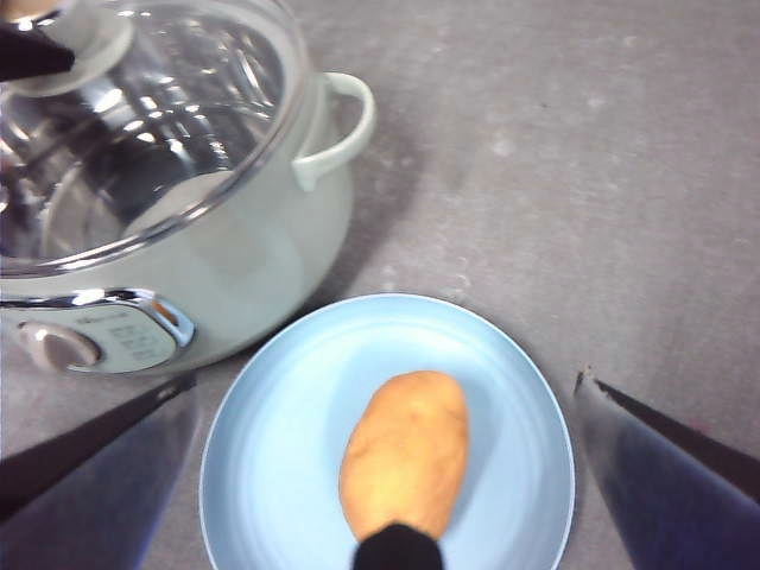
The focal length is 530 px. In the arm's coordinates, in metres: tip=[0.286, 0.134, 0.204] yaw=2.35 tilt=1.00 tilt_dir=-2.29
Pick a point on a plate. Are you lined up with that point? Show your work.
Plate: pixel (284, 428)
Going straight down, the gripper lands at: (417, 516)
Error right in the image ≈ -0.082 m
Error up in the image ≈ 0.061 m
Image right, in the arm's axes = (cos(yaw), sin(yaw)) = (cos(2.35), sin(2.35)) = (-0.703, 0.711)
Image up, in the arm's axes = (-sin(yaw), cos(yaw)) = (-0.711, -0.703)
Move = error right × image right + error up × image up = -0.082 × (-0.703, 0.711) + 0.061 × (-0.711, -0.703) = (0.014, -0.101) m
New position = tip + move = (0.286, 0.134) + (0.014, -0.101) = (0.300, 0.033) m
Length of the move = √(0.014² + (-0.101)²) = 0.102 m
Lined up (within 0.02 m)? 0.102 ≥ 0.02, so no
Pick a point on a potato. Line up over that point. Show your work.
Potato: pixel (406, 451)
Going straight down, the gripper lands at: (417, 516)
Error right in the image ≈ -0.004 m
Error up in the image ≈ 0.027 m
Image right, in the arm's axes = (cos(yaw), sin(yaw)) = (cos(2.35), sin(2.35)) = (-0.703, 0.711)
Image up, in the arm's axes = (-sin(yaw), cos(yaw)) = (-0.711, -0.703)
Move = error right × image right + error up × image up = -0.004 × (-0.703, 0.711) + 0.027 × (-0.711, -0.703) = (-0.016, -0.022) m
New position = tip + move = (0.286, 0.134) + (-0.016, -0.022) = (0.270, 0.112) m
Length of the move = √((-0.016)² + (-0.022)²) = 0.027 m
Lined up before the move (within 0.02 m)? 0.027 ≥ 0.02, so no
